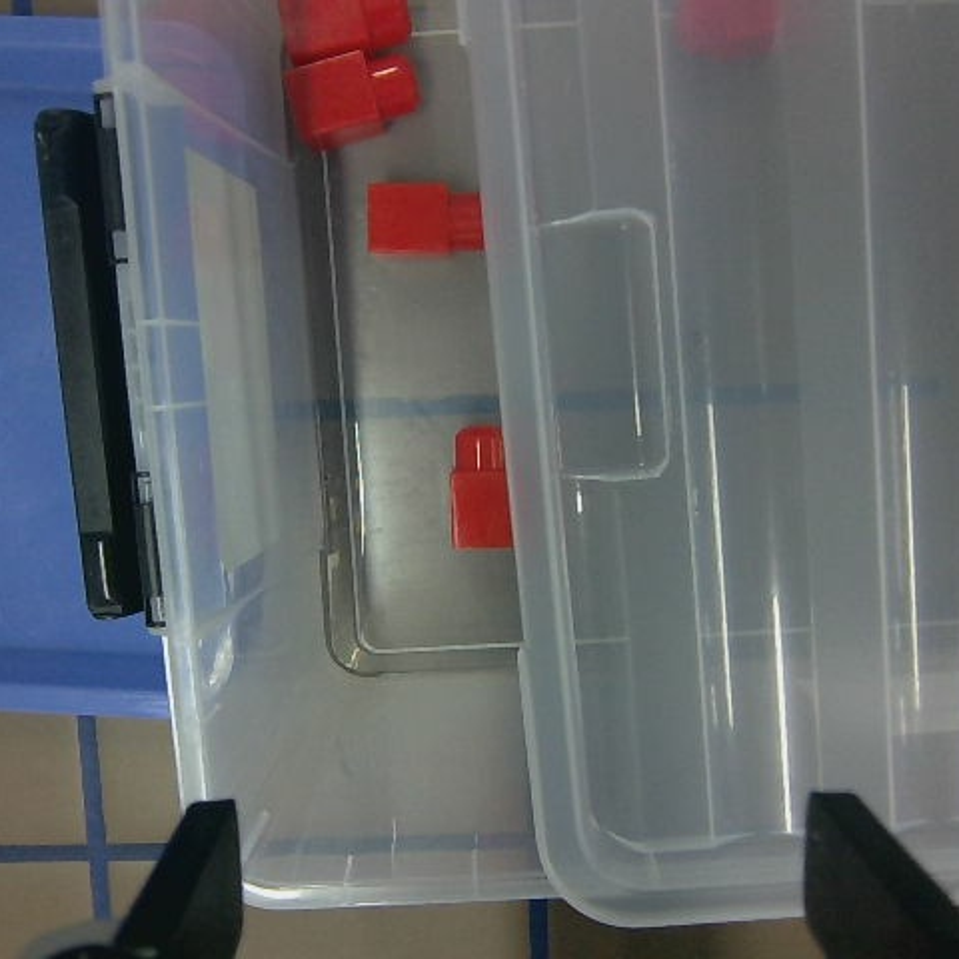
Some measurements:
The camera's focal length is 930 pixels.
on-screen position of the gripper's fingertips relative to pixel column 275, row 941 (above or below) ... above
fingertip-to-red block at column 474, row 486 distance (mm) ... 280
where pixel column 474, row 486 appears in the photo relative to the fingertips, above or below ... above
